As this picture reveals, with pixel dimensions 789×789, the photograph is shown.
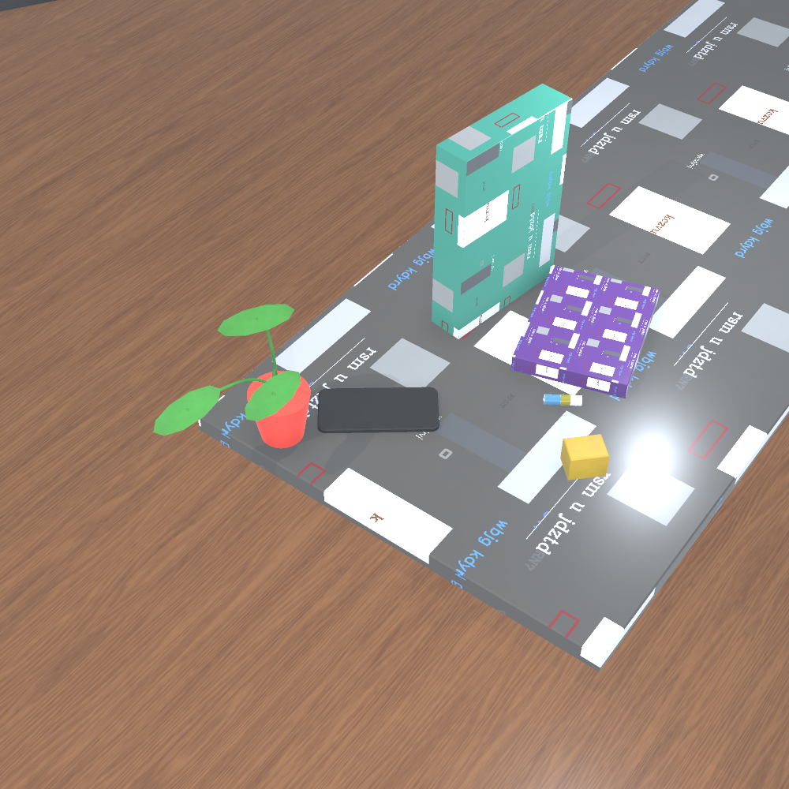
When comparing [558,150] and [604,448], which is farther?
[558,150]

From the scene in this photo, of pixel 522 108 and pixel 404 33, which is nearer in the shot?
pixel 522 108

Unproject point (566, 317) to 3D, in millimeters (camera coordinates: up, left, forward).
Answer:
(107, -240, 1723)

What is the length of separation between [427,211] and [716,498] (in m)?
1.763

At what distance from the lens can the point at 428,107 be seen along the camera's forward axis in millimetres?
3495

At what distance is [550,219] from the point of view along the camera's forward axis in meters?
1.740

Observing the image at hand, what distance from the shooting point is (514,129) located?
1.566 meters

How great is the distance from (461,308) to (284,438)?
31.5 cm

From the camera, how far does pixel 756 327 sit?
174.8 centimetres

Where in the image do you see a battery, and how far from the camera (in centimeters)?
(562,400), 163.1 centimeters

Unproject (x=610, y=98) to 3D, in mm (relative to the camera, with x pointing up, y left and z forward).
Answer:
(519, -378, 2161)

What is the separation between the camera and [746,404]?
1.642 meters

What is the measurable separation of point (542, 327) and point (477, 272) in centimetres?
12.2

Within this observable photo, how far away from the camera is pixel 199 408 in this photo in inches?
56.11

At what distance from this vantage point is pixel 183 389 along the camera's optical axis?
271.5cm

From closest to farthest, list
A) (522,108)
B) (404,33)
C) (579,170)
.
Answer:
(522,108) < (579,170) < (404,33)

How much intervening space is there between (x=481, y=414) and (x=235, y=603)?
2.902 ft

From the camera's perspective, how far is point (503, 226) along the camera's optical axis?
65.28 inches

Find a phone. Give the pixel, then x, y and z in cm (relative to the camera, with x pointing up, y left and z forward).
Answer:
[378,410], at (-2.1, 2.1, 162.3)
